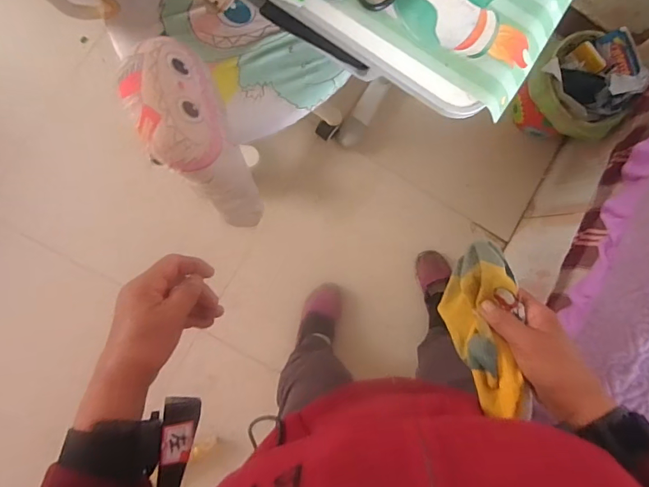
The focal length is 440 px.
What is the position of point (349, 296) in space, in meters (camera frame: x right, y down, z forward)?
(0.070, 0.136, 1.187)

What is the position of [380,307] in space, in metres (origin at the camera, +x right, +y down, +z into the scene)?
(0.151, 0.165, 1.182)

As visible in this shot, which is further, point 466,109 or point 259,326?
point 259,326

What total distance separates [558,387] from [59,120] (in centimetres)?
122.7

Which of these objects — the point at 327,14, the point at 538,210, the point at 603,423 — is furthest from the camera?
the point at 538,210

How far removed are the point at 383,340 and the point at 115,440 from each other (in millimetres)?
884

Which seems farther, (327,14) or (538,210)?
(538,210)

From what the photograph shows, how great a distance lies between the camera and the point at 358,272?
1.187 metres

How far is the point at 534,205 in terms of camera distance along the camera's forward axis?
1.214 m

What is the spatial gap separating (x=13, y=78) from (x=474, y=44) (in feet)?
3.669

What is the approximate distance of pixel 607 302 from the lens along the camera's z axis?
63.9 cm

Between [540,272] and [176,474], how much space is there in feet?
2.960

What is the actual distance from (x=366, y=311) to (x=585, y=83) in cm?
77.3

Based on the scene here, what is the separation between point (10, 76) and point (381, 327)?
110.7 centimetres

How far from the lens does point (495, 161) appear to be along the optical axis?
1.240m

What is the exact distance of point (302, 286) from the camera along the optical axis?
47.31 inches

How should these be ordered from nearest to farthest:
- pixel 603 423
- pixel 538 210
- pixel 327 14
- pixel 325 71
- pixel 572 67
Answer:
pixel 603 423
pixel 327 14
pixel 325 71
pixel 572 67
pixel 538 210

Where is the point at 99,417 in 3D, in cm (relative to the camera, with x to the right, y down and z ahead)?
(-16.0, 12.3, 34.5)

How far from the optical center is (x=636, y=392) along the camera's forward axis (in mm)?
604

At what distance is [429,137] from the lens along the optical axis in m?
1.210

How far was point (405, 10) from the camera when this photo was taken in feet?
1.680

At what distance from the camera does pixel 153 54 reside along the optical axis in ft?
1.504

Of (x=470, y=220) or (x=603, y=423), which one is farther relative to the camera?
(x=470, y=220)
